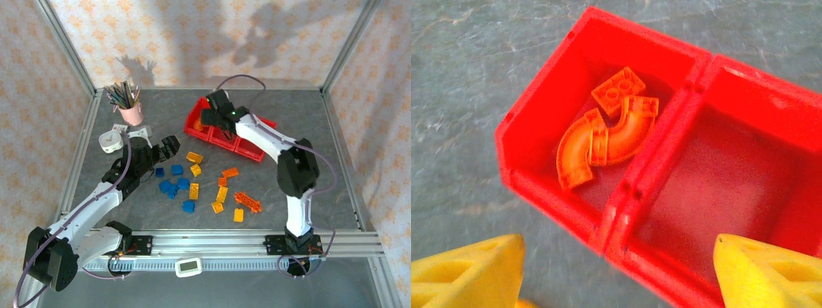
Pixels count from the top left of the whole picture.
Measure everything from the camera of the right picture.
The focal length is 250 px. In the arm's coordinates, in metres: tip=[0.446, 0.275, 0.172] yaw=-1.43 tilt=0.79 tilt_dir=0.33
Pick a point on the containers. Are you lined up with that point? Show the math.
Containers: pixel (533, 180)
Spot straight below the gripper: (650, 239)
Error right in the picture: about -0.099 m
Error up in the picture: about 0.051 m
Picture right, in the arm's axes = (cos(yaw), sin(yaw)) = (cos(-1.43), sin(-1.43)) = (0.140, -0.990)
Picture up, in the arm's axes = (-sin(yaw), cos(yaw)) = (0.990, 0.140)
Move = error right * picture right + error up * picture up = -0.099 * (0.140, -0.990) + 0.051 * (0.990, 0.140) = (0.037, 0.105) m
Target = tip + move = (0.446, 0.275) + (0.037, 0.105) = (0.483, 0.380) m
Distance to move = sqrt(0.037^2 + 0.105^2) = 0.111 m
Lined up (within 0.02 m)? 0.111 >= 0.02, so no
